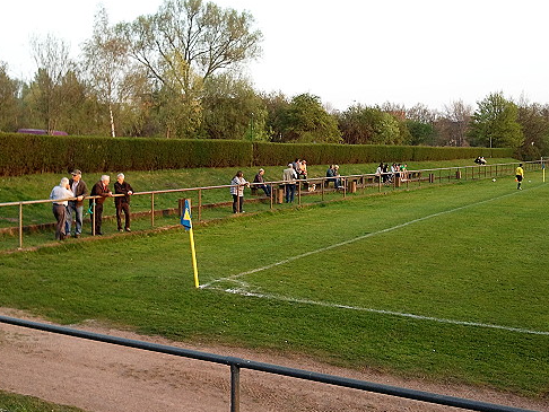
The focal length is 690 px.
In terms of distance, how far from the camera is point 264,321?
950 cm

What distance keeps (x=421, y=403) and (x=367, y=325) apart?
280cm

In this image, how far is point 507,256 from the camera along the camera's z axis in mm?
15342

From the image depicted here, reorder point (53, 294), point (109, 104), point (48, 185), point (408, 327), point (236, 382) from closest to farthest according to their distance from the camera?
1. point (236, 382)
2. point (408, 327)
3. point (53, 294)
4. point (48, 185)
5. point (109, 104)

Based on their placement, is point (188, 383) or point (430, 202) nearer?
point (188, 383)

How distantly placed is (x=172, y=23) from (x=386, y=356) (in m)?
51.2

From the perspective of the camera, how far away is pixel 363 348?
8277mm

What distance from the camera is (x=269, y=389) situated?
6.70m

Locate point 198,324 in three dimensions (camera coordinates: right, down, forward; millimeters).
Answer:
(-1033, 1606, 9281)

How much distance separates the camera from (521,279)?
1272 centimetres

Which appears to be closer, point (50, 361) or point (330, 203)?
point (50, 361)

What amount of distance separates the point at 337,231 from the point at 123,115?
32169 millimetres

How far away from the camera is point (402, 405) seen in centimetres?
649

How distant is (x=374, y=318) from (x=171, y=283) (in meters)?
3.95

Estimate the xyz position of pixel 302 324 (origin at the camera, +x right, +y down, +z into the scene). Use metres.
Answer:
(0.37, 1.61, 9.36)

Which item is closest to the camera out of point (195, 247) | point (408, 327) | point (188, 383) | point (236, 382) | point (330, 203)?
point (236, 382)

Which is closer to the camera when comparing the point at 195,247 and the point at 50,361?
the point at 50,361

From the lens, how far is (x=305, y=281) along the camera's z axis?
12.3 metres

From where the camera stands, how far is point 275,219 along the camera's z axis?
23266 millimetres

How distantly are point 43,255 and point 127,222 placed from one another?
3.73 m

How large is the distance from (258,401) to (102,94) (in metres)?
44.1

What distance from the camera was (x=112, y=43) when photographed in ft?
159

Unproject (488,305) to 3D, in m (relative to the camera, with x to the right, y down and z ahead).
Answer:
(3.29, 1.53, 10.67)
